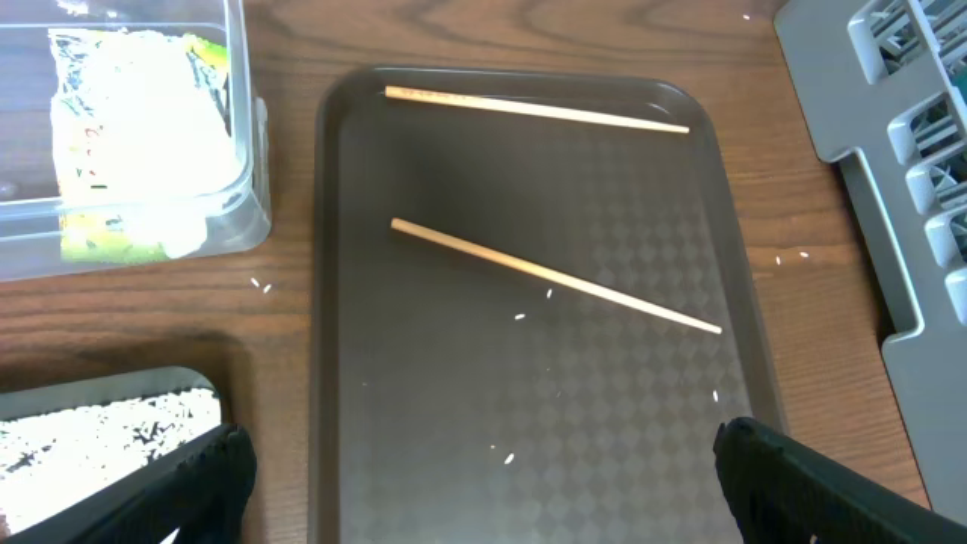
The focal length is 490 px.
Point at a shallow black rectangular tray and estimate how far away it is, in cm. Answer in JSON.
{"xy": [511, 428], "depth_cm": 30.5}
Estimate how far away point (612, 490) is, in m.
0.304
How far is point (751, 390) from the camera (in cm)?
34.2
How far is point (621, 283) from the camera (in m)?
0.349
